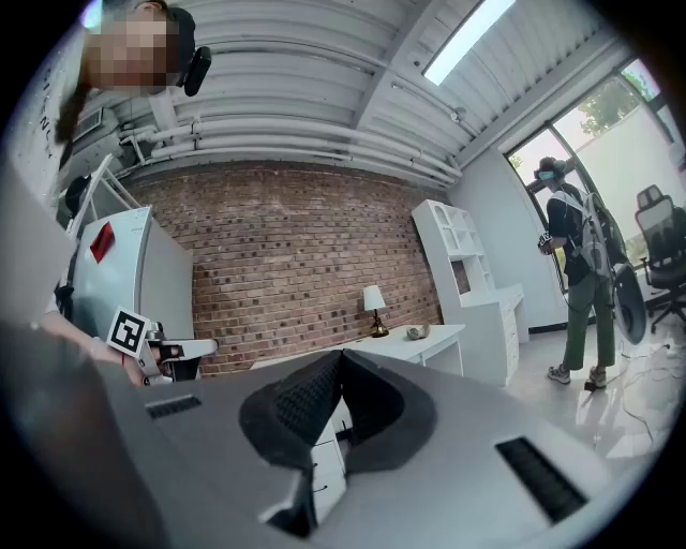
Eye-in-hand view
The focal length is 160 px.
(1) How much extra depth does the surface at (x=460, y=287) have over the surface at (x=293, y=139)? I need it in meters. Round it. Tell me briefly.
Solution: Estimated 0.5 m.
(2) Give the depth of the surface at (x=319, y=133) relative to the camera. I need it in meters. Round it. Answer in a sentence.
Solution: Its depth is about 1.3 m.
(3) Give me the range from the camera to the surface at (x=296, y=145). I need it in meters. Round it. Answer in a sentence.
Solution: The surface at (x=296, y=145) sits about 1.2 m away.
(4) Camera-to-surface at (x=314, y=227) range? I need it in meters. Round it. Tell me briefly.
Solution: 1.3 m.
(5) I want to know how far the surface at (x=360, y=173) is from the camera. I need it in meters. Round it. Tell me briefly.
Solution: Roughly 1.7 m from the viewpoint.
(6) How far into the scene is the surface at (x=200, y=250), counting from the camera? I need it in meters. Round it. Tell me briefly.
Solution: About 1.0 m.
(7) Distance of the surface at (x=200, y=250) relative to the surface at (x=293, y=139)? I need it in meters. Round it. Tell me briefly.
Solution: Around 1.2 m.
